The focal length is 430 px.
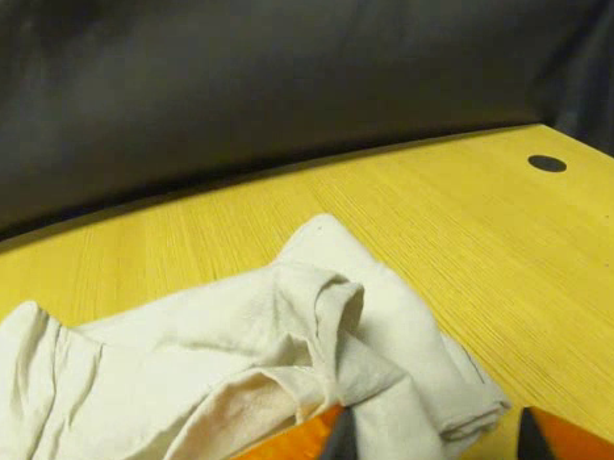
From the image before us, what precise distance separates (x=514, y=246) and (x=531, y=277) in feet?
0.142

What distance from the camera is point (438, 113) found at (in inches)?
18.43

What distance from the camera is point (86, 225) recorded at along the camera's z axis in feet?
1.321

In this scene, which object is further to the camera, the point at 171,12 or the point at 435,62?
the point at 435,62

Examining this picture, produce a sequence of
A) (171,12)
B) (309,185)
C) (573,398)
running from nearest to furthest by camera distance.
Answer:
(573,398) < (171,12) < (309,185)

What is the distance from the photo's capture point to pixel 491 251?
12.11 inches

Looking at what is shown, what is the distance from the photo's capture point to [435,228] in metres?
0.343

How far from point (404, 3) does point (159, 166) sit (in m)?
0.301

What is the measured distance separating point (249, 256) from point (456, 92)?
328 millimetres

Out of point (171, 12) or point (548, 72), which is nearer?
point (171, 12)

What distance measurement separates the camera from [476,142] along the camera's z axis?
1.595ft

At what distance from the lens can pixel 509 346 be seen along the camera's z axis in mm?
224

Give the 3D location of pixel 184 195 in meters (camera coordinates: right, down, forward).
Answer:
(-0.131, -0.041, 0.430)

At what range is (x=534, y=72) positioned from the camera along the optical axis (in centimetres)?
47.4

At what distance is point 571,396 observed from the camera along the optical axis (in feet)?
0.604

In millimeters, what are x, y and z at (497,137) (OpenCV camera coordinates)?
(244, -143, 500)

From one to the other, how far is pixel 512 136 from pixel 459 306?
362mm

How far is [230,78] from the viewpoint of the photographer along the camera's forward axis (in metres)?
0.361

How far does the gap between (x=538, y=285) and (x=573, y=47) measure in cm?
46.2

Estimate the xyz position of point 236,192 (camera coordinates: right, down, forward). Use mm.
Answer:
(-74, -43, 426)

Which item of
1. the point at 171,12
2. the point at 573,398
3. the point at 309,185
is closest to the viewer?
the point at 573,398

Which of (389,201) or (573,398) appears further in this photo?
(389,201)

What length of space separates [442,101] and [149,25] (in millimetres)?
339
